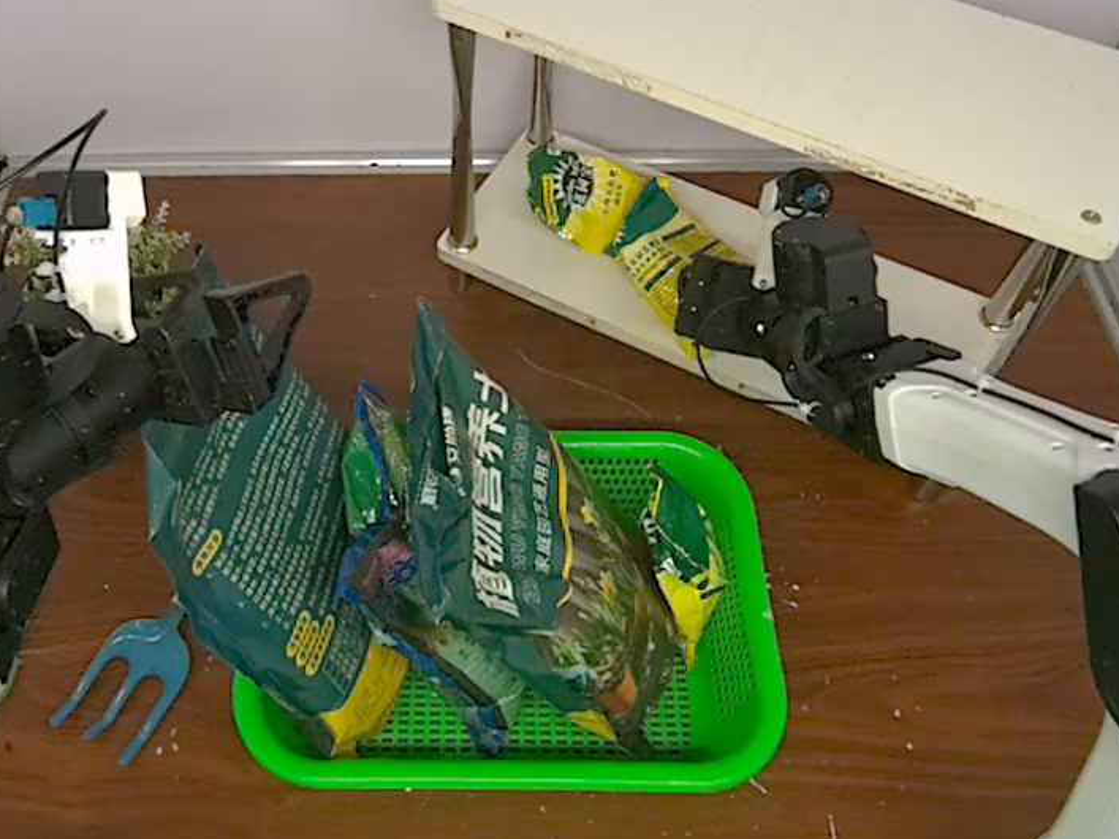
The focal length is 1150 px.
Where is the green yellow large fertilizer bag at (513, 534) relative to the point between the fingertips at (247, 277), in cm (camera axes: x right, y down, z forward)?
16.2, 16.3, 3.1
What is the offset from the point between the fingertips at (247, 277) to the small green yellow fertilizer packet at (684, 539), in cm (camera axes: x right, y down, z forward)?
29.4, 19.3, 14.9
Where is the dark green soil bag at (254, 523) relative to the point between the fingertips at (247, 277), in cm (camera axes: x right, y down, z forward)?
-0.2, 15.6, 3.2
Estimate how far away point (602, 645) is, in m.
0.740
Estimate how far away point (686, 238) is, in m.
1.039
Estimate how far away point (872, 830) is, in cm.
81.9
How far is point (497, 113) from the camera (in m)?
1.191
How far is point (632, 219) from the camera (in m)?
1.042
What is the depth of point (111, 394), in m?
0.594
